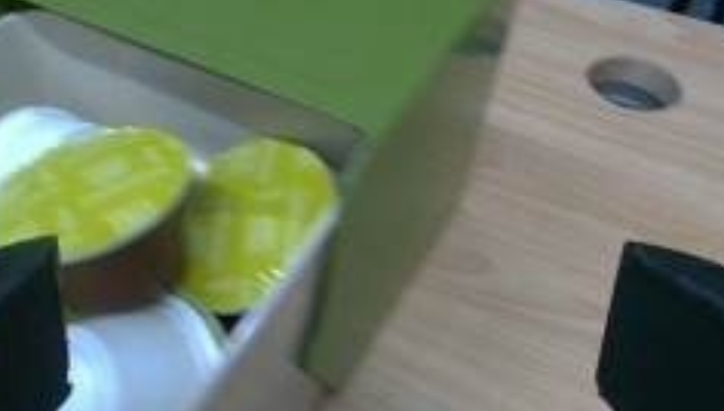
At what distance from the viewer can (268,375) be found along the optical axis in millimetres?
159

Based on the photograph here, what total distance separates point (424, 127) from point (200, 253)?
2.81 inches

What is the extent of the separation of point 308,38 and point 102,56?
0.067 meters

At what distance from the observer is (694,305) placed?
0.260ft

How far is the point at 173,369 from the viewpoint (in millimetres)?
150

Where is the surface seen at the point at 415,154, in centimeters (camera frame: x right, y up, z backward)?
(1.4, 1.4, -19.6)

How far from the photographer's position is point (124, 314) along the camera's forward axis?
0.507ft

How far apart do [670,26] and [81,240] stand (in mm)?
406

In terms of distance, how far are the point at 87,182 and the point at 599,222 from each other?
0.241 m

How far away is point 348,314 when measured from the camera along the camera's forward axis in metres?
0.200

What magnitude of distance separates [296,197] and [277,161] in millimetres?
16

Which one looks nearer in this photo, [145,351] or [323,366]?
[145,351]

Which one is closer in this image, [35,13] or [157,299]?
[157,299]

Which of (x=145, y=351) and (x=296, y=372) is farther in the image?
(x=296, y=372)

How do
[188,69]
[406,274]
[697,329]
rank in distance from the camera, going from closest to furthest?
[697,329] → [188,69] → [406,274]

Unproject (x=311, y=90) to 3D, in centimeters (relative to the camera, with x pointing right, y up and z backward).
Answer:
(-1.3, 2.8, -16.6)

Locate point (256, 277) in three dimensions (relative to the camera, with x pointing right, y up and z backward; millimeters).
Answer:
(-27, -18, -165)

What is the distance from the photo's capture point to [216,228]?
176 millimetres

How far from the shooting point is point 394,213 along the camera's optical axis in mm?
202

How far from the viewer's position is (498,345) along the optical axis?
27.1cm

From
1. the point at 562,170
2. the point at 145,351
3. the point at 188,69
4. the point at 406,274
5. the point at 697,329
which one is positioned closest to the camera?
the point at 697,329

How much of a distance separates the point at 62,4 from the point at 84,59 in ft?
0.077

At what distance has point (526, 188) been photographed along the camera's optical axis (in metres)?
0.334
